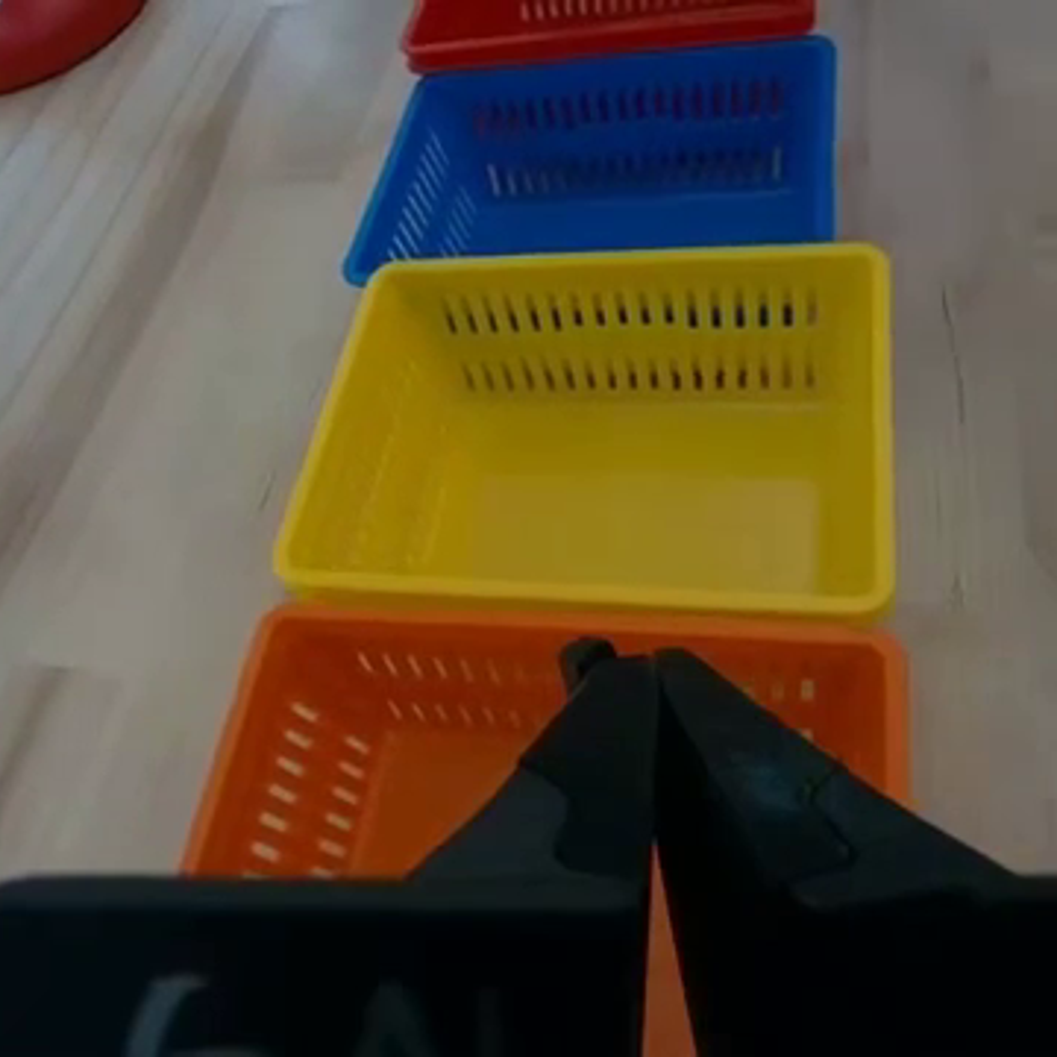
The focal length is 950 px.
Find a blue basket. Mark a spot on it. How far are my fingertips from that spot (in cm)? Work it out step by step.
Where the fingertips would meet: at (662, 705), depth ~ 11.0 cm
Blue basket: at (629, 151), depth ~ 36.9 cm
Forward = object depth - fingertip depth = 36.9 - 11.0 = 25.9 cm
Right of the fingertips ~ 1.1 cm
Down from the fingertips ~ -17.0 cm
Distance = sqrt(forward**2 + right**2 + down**2) = sqrt(25.9**2 + 1.1**2 + (-17.0)**2) = 31.0 cm
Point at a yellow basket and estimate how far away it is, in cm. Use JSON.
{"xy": [603, 441], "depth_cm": 32.9}
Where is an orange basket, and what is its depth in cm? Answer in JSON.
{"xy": [394, 703], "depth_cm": 26.7}
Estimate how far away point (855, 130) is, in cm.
40.2
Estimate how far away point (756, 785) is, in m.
0.07
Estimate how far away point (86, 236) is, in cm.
46.8
